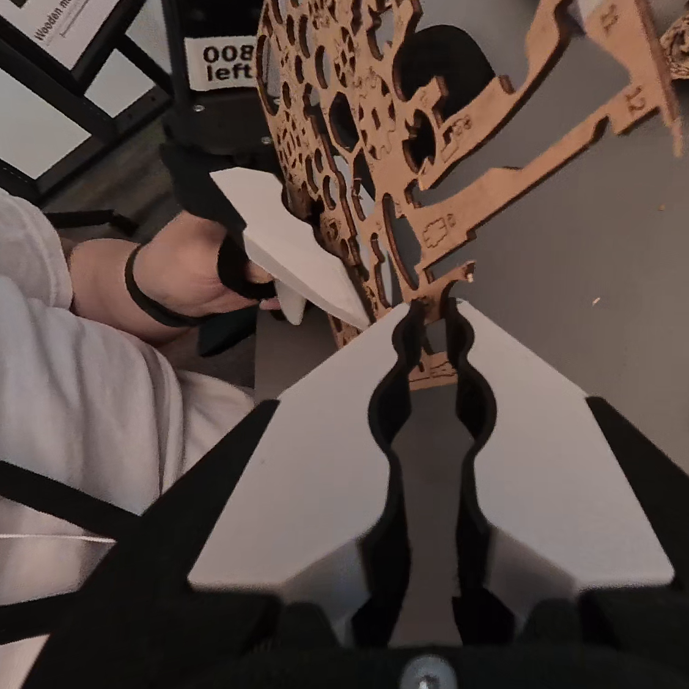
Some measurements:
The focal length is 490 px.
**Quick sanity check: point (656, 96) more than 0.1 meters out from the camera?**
No

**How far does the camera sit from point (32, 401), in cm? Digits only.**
30.3

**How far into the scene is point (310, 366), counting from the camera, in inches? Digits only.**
11.9

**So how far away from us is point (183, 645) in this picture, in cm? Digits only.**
6.2

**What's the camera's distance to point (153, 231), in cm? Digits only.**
236.2

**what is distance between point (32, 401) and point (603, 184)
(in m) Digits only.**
0.321

